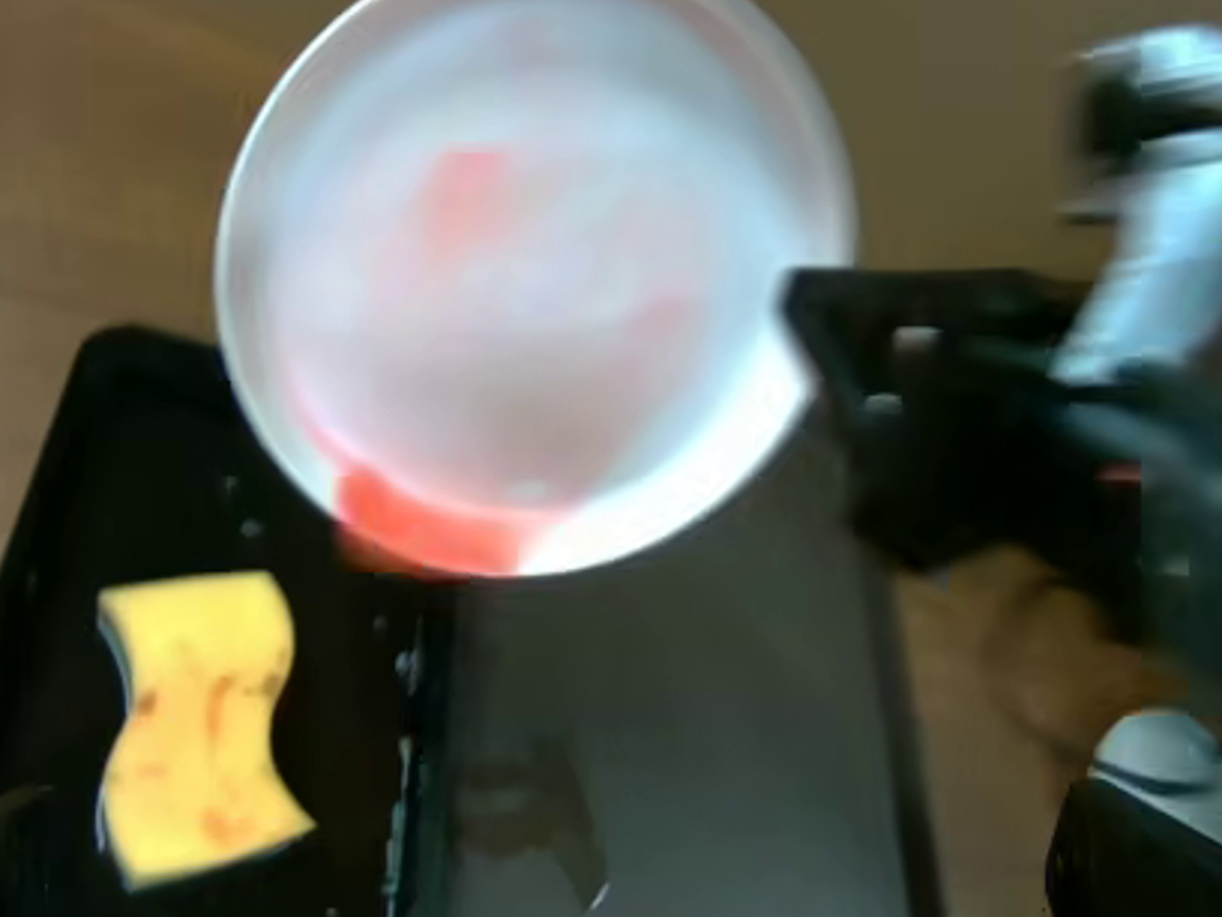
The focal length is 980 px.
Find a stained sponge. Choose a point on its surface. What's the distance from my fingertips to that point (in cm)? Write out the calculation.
Where the fingertips would meet: pixel (560, 835), depth ≈ 9.5 cm
Stained sponge: pixel (202, 720), depth ≈ 38.1 cm
Forward = object depth - fingertip depth = 38.1 - 9.5 = 28.6 cm
Right of the fingertips ≈ -14.4 cm
Down from the fingertips ≈ 5.6 cm
Straight-line distance = √(forward² + right² + down²) = √(28.6² + (-14.4)² + 5.6²) = 32.5 cm
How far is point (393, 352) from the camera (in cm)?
29.4
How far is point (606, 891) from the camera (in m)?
0.453
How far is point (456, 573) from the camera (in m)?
0.302
